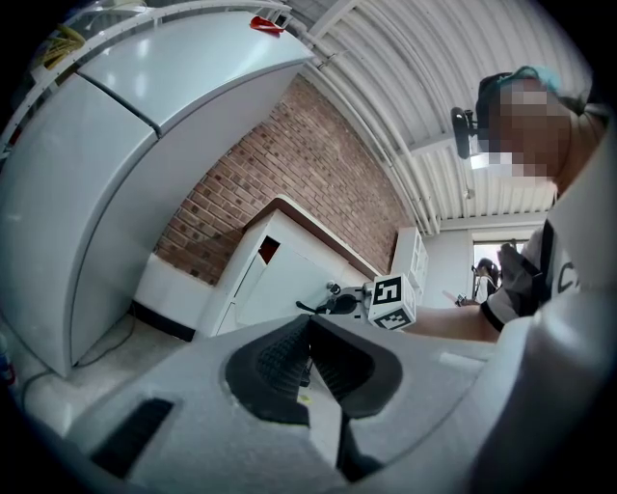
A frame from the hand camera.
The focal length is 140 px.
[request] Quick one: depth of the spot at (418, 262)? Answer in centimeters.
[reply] approximately 193.3 centimeters
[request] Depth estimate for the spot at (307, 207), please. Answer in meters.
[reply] approximately 1.116 meters
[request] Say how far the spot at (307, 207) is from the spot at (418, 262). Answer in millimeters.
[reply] approximately 1972 millimeters
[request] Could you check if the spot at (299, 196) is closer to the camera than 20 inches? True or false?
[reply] false
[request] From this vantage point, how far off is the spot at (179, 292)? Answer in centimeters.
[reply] approximately 59.8 centimeters
